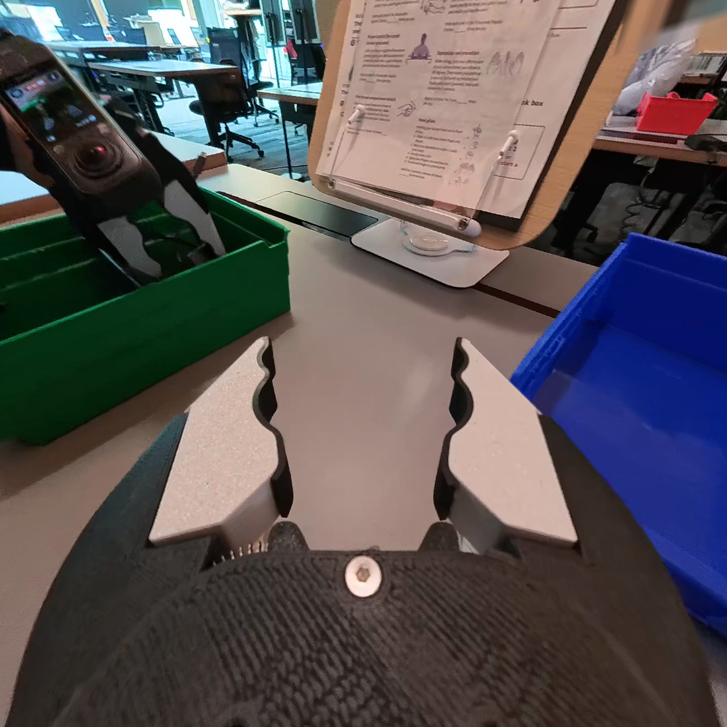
Question: In this photo, does the spot at pixel [706, 95] lie less than 3 m from the point the shot was taken from? (yes/no)
Answer: yes

Question: How far is the spot at pixel [660, 102] to the spot at pixel [706, 95] in m?
Answer: The distance of the spot at pixel [660, 102] from the spot at pixel [706, 95] is about 0.260 m.

Question: Please report the distance between the lens and the spot at pixel [660, 102]. I need it in m.
Answer: The distance between the lens and the spot at pixel [660, 102] is 1.137 m.

Question: whats closer to the camera the spot at pixel [706, 309] or the spot at pixel [234, 72]
Answer: Between the spot at pixel [706, 309] and the spot at pixel [234, 72], the lens is nearest to the spot at pixel [706, 309].

Question: The spot at pixel [329, 154] — depth in m?
Answer: The spot at pixel [329, 154] is at a depth of 0.414 m.

Question: Which one is less deep in the scene, the spot at pixel [587, 393] or the spot at pixel [337, 145]?
Answer: Out of the spot at pixel [587, 393] and the spot at pixel [337, 145], closest to the camera is the spot at pixel [587, 393].

Question: Q: distance between the spot at pixel [234, 72] and the spot at pixel [337, 145] in m?
Answer: From the spot at pixel [234, 72] to the spot at pixel [337, 145] it is 3.611 m.

